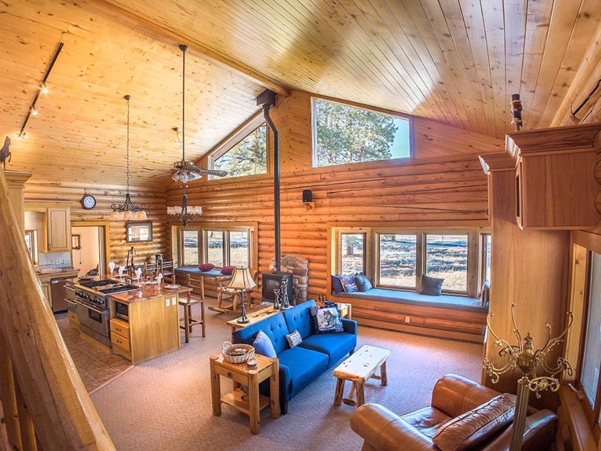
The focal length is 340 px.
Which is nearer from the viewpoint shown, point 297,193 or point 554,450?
point 554,450

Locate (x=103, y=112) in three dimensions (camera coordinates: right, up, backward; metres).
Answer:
(-3.75, 2.14, -6.26)

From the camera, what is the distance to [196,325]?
267 inches

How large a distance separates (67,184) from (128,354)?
16.5 feet

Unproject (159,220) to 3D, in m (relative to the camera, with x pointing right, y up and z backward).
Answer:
(-4.29, 0.14, -10.07)

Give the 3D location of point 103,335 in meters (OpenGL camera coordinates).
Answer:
(-3.20, -1.78, -5.34)

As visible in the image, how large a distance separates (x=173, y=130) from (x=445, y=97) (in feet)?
18.7

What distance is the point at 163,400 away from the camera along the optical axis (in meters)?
3.99

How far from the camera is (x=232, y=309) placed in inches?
285

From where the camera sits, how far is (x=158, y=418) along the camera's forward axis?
11.9ft

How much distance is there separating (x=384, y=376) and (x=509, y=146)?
3.13 meters

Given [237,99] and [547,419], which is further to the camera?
[237,99]

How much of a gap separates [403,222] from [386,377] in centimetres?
302

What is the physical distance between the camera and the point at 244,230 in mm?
8739

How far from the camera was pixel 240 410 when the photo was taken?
361cm

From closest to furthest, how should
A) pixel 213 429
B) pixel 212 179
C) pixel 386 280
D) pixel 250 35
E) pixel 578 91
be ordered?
pixel 578 91
pixel 213 429
pixel 250 35
pixel 386 280
pixel 212 179

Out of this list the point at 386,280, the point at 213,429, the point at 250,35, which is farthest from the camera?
the point at 386,280

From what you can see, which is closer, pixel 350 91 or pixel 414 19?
pixel 414 19

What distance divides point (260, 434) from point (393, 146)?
17.5 ft

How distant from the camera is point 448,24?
235cm

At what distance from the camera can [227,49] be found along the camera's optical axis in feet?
16.9

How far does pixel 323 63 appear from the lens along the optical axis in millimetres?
4585

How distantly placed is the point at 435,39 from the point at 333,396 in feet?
12.6
